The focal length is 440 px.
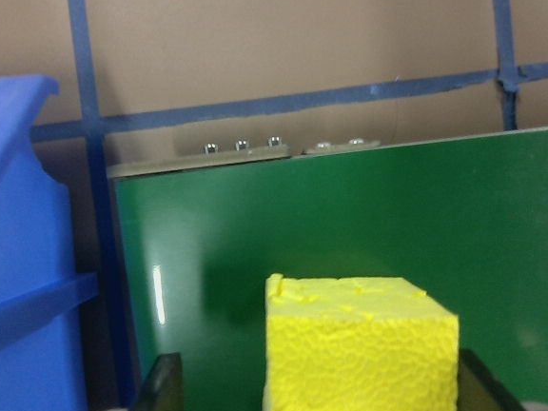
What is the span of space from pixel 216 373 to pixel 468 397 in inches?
4.12

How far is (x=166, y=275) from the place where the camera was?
0.189 m

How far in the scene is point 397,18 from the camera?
0.818 feet

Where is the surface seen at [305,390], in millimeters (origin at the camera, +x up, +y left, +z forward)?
(-56, -10, 132)

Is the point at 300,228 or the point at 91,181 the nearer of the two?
the point at 300,228

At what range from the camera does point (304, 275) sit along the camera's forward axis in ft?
0.615

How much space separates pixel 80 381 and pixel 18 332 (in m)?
0.067

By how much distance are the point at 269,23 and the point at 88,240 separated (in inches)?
6.45

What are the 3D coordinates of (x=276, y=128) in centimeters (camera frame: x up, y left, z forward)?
(4.4, -0.1, 25.4)

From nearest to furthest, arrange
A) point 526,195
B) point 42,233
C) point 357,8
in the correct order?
point 526,195
point 42,233
point 357,8

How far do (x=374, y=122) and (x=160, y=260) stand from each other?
14.3 centimetres

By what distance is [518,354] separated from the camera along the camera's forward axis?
186mm

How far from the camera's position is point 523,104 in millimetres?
250

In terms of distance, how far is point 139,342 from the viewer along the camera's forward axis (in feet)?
0.626

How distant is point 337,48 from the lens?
9.88 inches

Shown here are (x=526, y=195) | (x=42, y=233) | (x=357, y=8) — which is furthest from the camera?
(x=357, y=8)

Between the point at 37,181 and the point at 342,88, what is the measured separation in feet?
0.557

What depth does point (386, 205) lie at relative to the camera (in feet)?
0.610

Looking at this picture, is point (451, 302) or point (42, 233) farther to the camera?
point (42, 233)

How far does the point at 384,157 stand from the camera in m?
0.185

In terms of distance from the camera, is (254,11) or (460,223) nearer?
(460,223)

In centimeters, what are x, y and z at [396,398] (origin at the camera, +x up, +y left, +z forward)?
(-5.8, -3.6, 13.1)

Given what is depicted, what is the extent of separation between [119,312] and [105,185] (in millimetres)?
75
